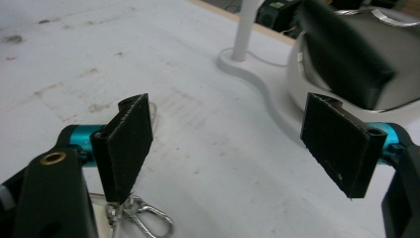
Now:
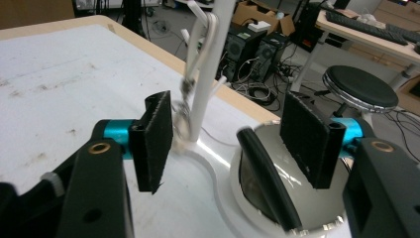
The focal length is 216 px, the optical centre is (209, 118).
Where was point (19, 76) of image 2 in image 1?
[68, 15]
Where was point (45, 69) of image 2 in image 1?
[90, 11]
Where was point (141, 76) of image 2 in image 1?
[180, 16]
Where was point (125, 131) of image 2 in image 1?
on the gripper
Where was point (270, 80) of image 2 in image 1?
hidden
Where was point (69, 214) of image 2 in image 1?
on the gripper
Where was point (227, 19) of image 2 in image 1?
out of view
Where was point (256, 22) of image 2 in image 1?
out of view
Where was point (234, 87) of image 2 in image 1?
hidden
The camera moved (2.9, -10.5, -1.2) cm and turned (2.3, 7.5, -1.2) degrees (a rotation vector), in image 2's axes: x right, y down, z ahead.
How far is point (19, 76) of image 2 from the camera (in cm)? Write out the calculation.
In image 1: (68, 15)
Lens distortion: small
Without the rotation = (68, 15) rotated by (-2.3, -7.5, 1.2) degrees = (29, 12)
Parallax in y = 12 - 76 = -64 px
Pixels from centre = 12 - 118 = -106 px
Depth = (focal length * move down - pixels from centre * move ahead) / parallax = (216 * (-10.5) - (-106) * (-1.2)) / (-64) = (-2268 - 127.2) / (-64) = -2395.2 / (-64) = 37.4 cm
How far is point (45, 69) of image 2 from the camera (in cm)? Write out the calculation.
In image 1: (90, 11)
Lens distortion: small
Without the rotation = (90, 11) rotated by (-2.3, -7.5, 1.2) degrees = (55, 10)
Parallax in y = 10 - 69 = -59 px
Pixels from centre = 10 - 118 = -108 px
Depth = (focal length * move down - pixels from centre * move ahead) / parallax = (216 * (-10.5) - (-108) * (-1.2)) / (-59) = (-2268 - 129.6) / (-59) = -2397.6 / (-59) = 40.6 cm
